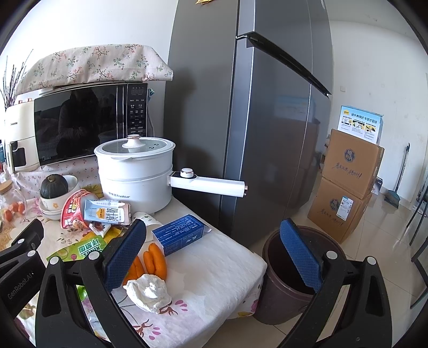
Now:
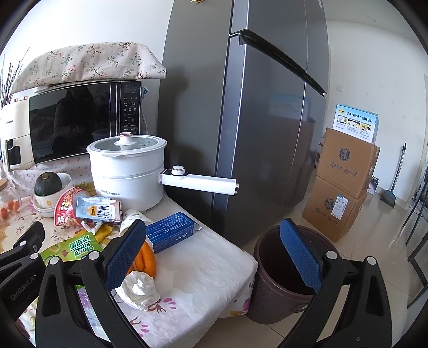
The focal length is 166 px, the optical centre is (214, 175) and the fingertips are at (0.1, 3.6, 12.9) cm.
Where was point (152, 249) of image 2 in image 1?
[162, 252]
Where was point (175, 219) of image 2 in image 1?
[184, 221]
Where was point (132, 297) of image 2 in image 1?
[144, 300]
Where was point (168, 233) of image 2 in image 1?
[179, 236]
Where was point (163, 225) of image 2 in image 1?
[174, 228]
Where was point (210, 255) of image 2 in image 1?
[220, 257]
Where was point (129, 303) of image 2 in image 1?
[141, 306]
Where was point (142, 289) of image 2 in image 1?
[154, 292]
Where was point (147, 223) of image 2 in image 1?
[157, 225]
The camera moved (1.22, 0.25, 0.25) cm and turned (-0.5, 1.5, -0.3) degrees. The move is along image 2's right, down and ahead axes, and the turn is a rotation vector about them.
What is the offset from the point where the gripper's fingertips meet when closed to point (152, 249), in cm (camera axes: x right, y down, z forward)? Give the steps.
In image 1: (162, 252)
Lens distortion: too large to triangulate
Estimated depth ~ 29.1 cm
Right of the camera ~ -12.4 cm
Down from the camera ~ 15.0 cm
Offset = (right, down, depth) - fingertips = (-12.4, 15.0, 29.1) - (0.1, 3.6, 12.9) = (-12.5, 11.4, 16.2) cm
Would the fingertips close on that exact spot? no
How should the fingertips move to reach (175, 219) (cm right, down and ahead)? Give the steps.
In image 1: (184, 221)
Lens distortion: small
With the camera's turn undone = (184, 221) rotated by (0.5, -1.5, 0.3) degrees = (179, 220)
Parallax in x = 179 - 175 = 4 px, too small to triangulate
Estimated depth ~ 35.8 cm
Right of the camera ~ -8.8 cm
Down from the camera ~ 10.0 cm
Offset = (right, down, depth) - fingertips = (-8.8, 10.0, 35.8) - (0.1, 3.6, 12.9) = (-8.9, 6.4, 22.9) cm
Would the fingertips close on that exact spot? no
